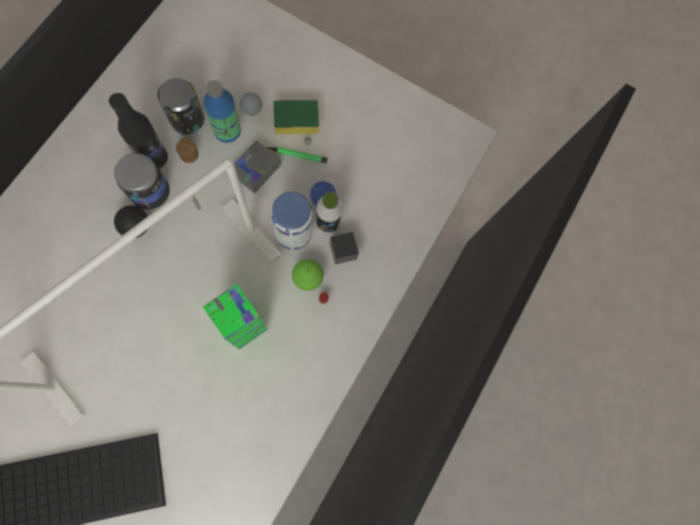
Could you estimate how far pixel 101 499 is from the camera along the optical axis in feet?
3.275

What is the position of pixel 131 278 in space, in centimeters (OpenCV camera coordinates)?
(-43.9, 3.3, 111.4)

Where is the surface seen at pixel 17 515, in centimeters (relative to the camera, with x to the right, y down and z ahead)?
(-58.9, 44.9, 98.2)

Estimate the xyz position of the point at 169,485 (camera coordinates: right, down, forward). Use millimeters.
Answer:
(-335, 413, 1028)

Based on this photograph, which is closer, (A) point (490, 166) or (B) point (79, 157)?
(B) point (79, 157)

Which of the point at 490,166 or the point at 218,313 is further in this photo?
the point at 490,166

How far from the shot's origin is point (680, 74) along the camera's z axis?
84.35 inches

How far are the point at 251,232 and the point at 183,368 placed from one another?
0.990ft

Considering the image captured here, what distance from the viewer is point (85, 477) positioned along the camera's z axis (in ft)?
3.297

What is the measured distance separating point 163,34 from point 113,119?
23.2 cm

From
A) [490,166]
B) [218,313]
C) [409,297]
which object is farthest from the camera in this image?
[490,166]

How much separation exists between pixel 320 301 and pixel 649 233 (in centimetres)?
142.9

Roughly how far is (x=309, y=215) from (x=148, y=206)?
353 mm

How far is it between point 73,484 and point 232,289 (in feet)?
1.557

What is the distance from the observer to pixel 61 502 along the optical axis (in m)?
0.992

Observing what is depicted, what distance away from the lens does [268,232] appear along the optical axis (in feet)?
3.799

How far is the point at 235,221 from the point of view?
45.14 inches

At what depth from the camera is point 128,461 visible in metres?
1.016

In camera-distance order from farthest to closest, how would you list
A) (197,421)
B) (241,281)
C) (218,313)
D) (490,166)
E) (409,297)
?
1. (490,166)
2. (409,297)
3. (241,281)
4. (197,421)
5. (218,313)

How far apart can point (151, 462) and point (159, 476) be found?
0.029 metres

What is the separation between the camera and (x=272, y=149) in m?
1.193

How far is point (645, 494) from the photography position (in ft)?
5.755
